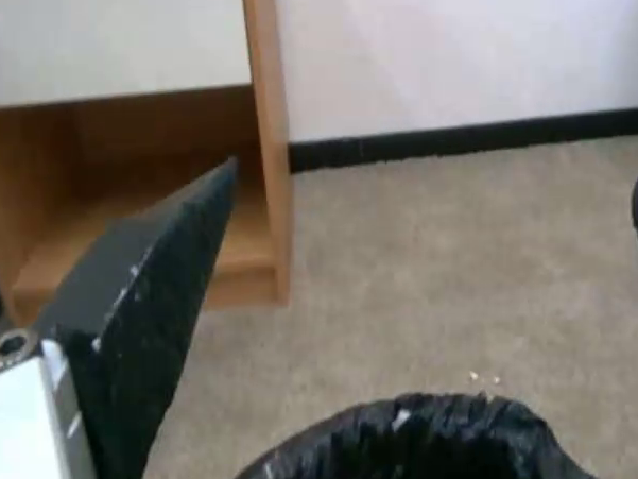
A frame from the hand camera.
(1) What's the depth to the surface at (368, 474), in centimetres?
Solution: 33.1 centimeters
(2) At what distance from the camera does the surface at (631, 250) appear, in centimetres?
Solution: 83.0 centimeters
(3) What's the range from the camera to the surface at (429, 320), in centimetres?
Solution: 77.1 centimeters
